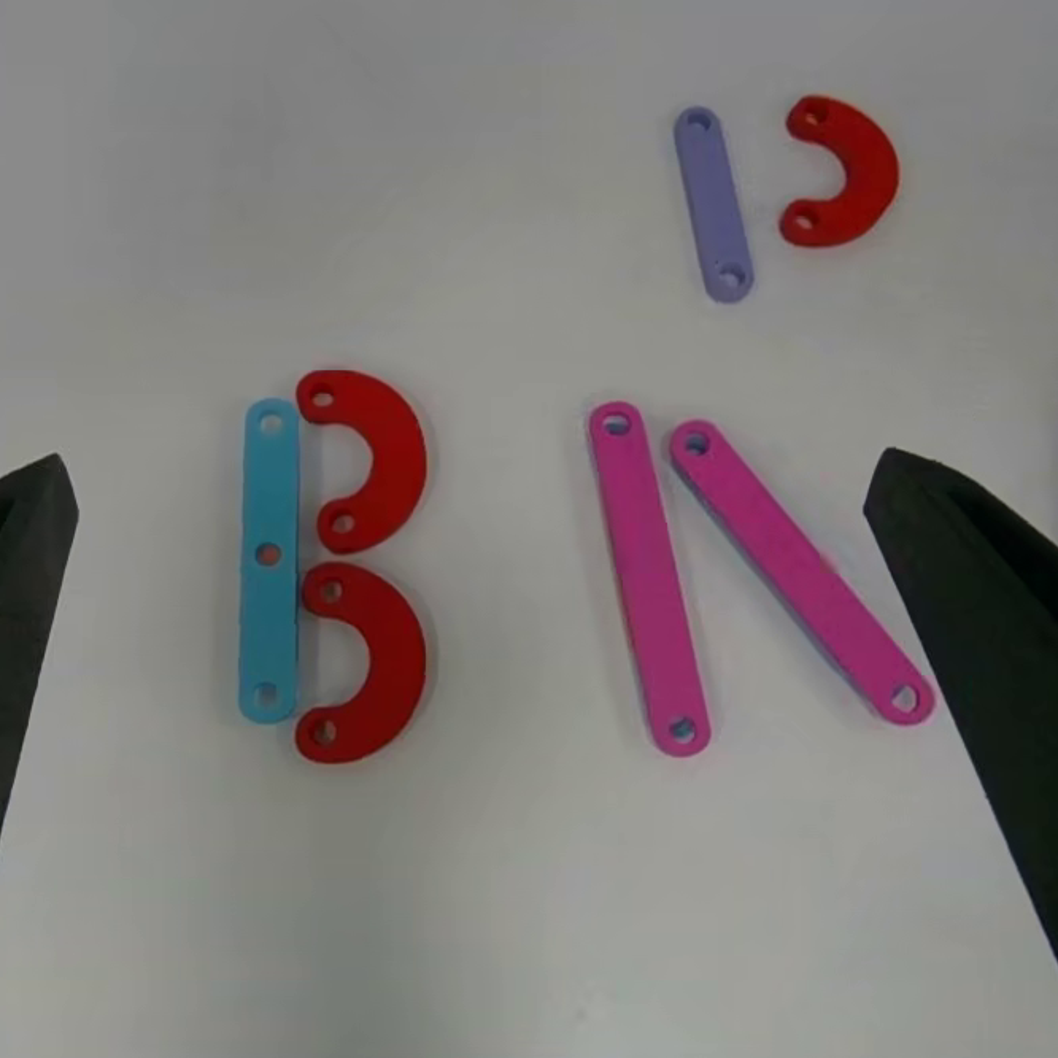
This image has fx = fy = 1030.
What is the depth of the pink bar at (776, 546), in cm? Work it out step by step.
Physical span ≈ 13.1 cm
Edge pixels: (678, 429), (920, 719)
Span in the image = √((920 - 678)² + (719 - 429)²) = 378 px
Distance = focal length × physical span / span in the image = 1030 × 13.1 / 378 = 35.7 cm
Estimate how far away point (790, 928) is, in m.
0.337
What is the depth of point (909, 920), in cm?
33.6
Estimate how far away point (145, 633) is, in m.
0.377
